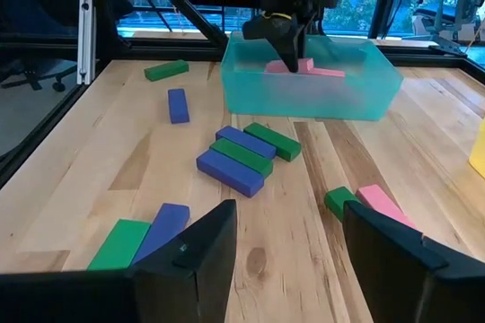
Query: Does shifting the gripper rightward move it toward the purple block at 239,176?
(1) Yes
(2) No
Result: (2)
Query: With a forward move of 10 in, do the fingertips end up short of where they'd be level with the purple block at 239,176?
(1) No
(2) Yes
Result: (1)
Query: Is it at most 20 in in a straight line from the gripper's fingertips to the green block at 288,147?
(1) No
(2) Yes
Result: (2)
